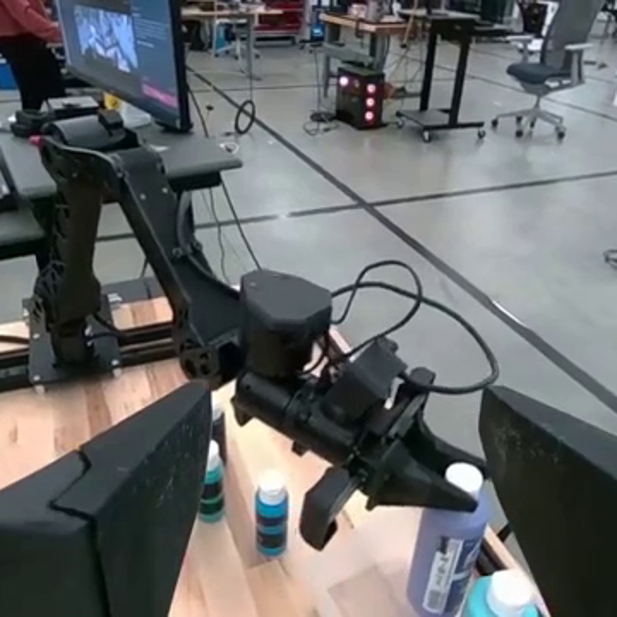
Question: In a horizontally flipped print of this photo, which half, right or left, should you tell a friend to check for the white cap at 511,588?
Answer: left

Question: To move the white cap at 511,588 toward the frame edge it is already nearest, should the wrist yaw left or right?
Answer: left

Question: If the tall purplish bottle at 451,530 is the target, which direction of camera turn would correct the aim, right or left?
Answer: right

